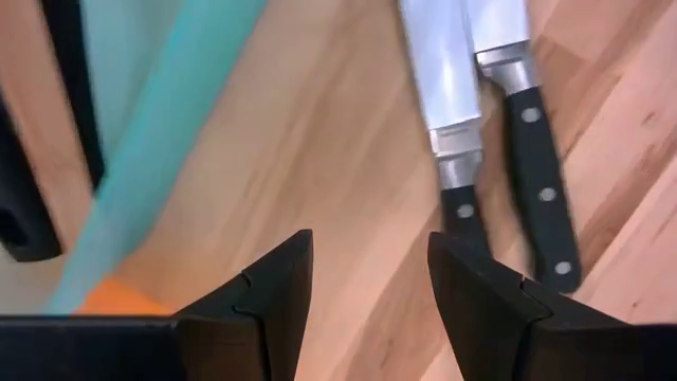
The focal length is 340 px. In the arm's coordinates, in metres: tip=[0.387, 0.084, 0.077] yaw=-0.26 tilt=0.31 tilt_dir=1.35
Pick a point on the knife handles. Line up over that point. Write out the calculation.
Knife handles: pixel (534, 181)
Where the gripper would land: (363, 225)
Gap right in the picture ≈ 0.075 m
Gap up in the picture ≈ 0.022 m
Picture right, in the arm's axes = (cos(yaw), sin(yaw)) = (cos(-0.26), sin(-0.26)) = (0.966, -0.257)
Picture up, in the arm's axes = (-sin(yaw), cos(yaw)) = (0.257, 0.966)
Move = gap right × picture right + gap up × picture up = 0.075 × (0.966, -0.257) + 0.022 × (0.257, 0.966) = (0.078, 0.002) m
Target = tip + move = (0.387, 0.084) + (0.078, 0.002) = (0.465, 0.086) m
Distance to move = √(0.078² + 0.002²) = 0.078 m
Lined up before moving (within 0.02 m)? 0.078 ≥ 0.02, so no
